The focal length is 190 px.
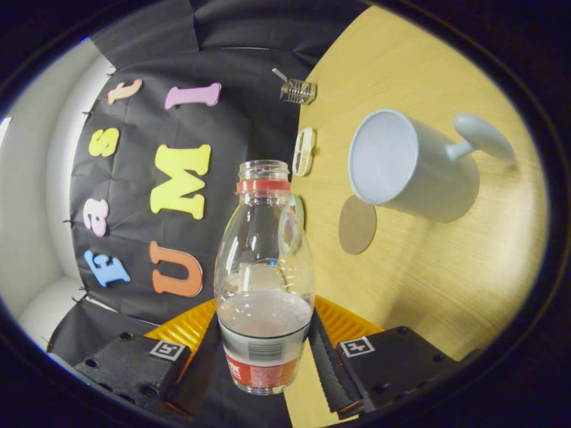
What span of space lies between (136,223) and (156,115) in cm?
63.6

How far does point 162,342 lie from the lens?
0.057 m

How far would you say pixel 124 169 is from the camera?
2.337 feet

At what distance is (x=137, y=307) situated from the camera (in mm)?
781

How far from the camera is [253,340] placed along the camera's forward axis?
0.085 m

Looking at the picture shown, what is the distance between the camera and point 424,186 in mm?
88

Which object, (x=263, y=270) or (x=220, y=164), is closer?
(x=263, y=270)

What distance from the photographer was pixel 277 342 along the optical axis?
0.282 feet

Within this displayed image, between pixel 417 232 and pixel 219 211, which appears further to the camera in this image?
pixel 219 211

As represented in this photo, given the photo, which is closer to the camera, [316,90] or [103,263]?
[316,90]

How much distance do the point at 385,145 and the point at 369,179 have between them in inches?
1.11

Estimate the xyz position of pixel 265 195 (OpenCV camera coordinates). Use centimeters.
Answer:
(-1.0, -1.1, 10.0)

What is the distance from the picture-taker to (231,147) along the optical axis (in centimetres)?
75.1

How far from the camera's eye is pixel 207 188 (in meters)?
0.764

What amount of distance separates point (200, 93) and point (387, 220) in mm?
972

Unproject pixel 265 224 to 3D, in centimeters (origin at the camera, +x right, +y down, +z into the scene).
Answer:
(-1.0, 0.6, 9.8)

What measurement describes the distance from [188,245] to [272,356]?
2.692ft

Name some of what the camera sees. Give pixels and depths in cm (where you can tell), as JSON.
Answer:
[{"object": "small glass jar", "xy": [298, 91]}, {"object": "wooden table", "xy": [446, 261]}, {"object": "pale cup", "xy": [413, 166], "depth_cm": 8.1}, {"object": "clear plastic bottle", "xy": [263, 261]}, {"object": "round coaster", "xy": [357, 224], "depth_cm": 31.1}]
